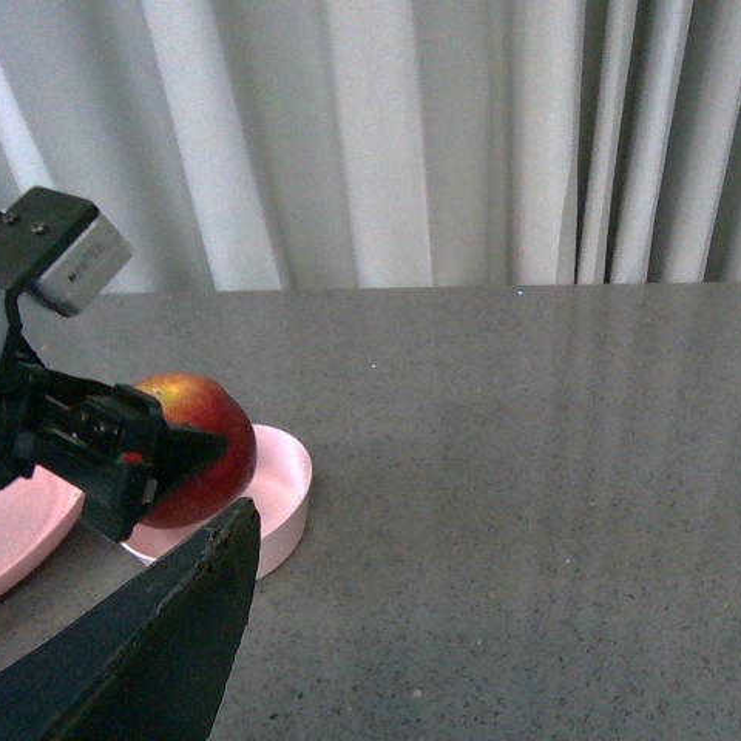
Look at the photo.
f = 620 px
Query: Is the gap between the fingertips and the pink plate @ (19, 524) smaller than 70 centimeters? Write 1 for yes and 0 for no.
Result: 1
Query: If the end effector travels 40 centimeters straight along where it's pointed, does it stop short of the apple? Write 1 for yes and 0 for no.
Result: 0
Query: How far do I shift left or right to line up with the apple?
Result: 15.2 centimeters to the left
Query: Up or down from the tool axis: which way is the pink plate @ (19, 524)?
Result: down
